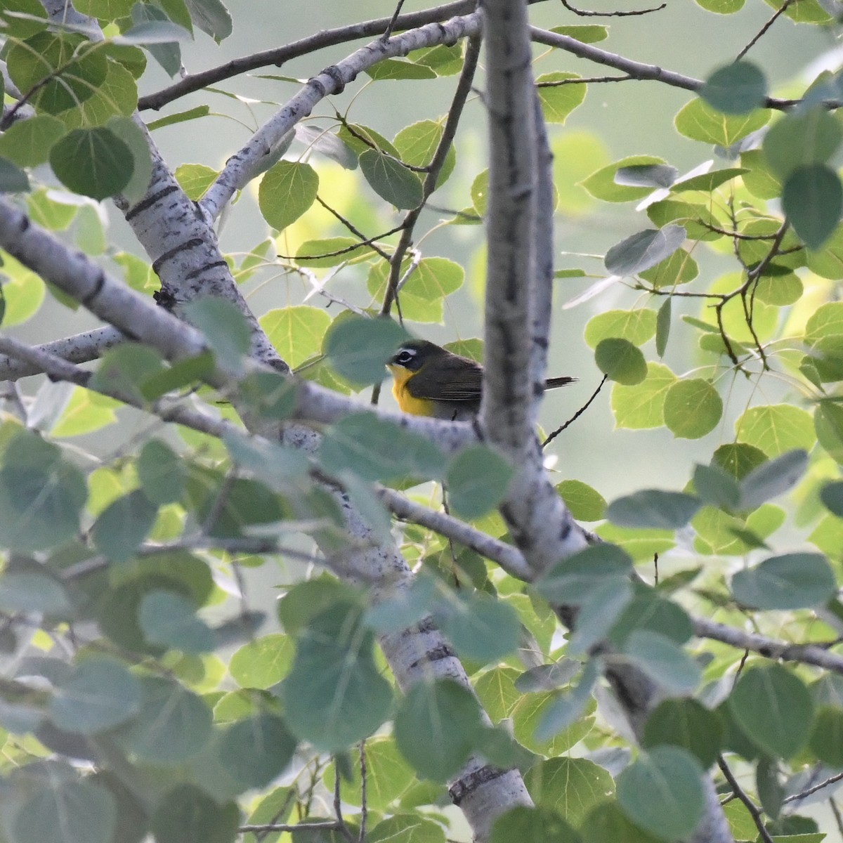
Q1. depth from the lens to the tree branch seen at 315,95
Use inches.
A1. I'd say 46.2 inches.

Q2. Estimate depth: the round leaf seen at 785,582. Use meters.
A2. Estimated at 0.780 meters.

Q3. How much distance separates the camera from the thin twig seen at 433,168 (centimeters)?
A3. It's roughly 122.1 centimeters from the lens.

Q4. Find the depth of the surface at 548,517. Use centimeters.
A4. It's about 88.2 centimeters away.

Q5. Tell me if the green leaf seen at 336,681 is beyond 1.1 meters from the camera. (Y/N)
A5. N

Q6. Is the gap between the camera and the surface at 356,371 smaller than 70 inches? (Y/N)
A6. Y

